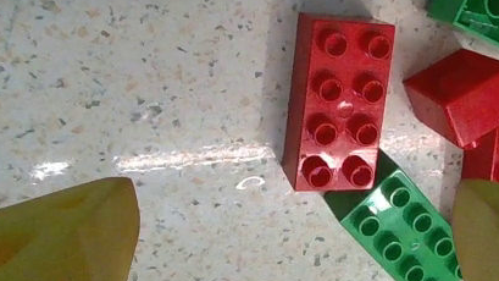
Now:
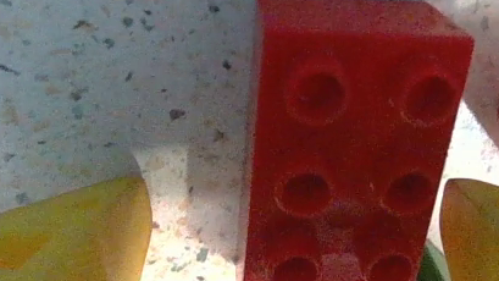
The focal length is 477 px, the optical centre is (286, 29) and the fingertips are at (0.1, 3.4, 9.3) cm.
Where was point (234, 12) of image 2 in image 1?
[288, 22]
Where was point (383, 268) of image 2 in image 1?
[364, 132]
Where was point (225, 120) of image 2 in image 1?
[280, 78]
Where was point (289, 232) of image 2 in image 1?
[321, 117]
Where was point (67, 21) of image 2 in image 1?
[213, 24]
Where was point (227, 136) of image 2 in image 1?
[281, 87]
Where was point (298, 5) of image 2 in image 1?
[319, 15]
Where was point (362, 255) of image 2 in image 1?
[354, 130]
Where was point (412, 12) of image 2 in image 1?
[369, 19]
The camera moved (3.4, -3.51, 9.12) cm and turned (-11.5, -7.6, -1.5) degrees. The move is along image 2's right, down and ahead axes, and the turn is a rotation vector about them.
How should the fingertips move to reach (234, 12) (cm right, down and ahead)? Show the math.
Same point in image 1: (288, 22)
Lens distortion: small
With the camera's turn undone = (288, 22) rotated by (11.5, 7.6, 1.5) degrees = (354, -75)
Disparity in x = 354 - 234 = 120 px
Pixels from centre = 354 - 286 = 68 px
Depth = (focal length * move right - pixels from centre * move ahead) / disparity = (477 * 3.4 - 68 * 9.12) / 120 = (1621.8 - 620.16) / 120 = 1001.64 / 120 = 8.3 cm
Right of the camera = (x - centre x) * depth / focal length = (234 - 286) * 8.3 / 477 = -0.9 cm
Down from the camera = (y - centre y) * depth / focal length = (12 - 29) * 8.3 / 477 = -0.3 cm
From the fingertips = (right, down, depth) - fingertips = (-0.9, -0.3, 8.3) - (0.1, 3.4, 9.3) = (-1.0, -3.7, -1.0) cm
Between the fingers? no
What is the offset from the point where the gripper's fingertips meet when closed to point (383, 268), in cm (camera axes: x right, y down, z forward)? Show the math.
Same point in image 1: (364, 132)
Lens distortion: small
With the camera's turn undone = (364, 132) rotated by (11.5, 7.6, 1.5) degrees = (427, 39)
Disparity in y = 39 - 268 = -229 px
Pixels from centre = 39 - 29 = 10 px
Depth = (focal length * move down - pixels from centre * move ahead) / disparity = (477 * (-3.51) - 10 * 9.12) / (-229) = (-1674.27 - 91.2) / (-229) = -1765.47 / (-229) = 7.7 cm
Right of the camera = (x - centre x) * depth / focal length = (383 - 286) * 7.7 / 477 = 1.6 cm
Down from the camera = (y - centre y) * depth / focal length = (268 - 29) * 7.7 / 477 = 3.9 cm
From the fingertips = (right, down, depth) - fingertips = (1.6, 3.9, 7.7) - (0.1, 3.4, 9.3) = (1.5, 0.5, -1.6) cm
Between the fingers? yes
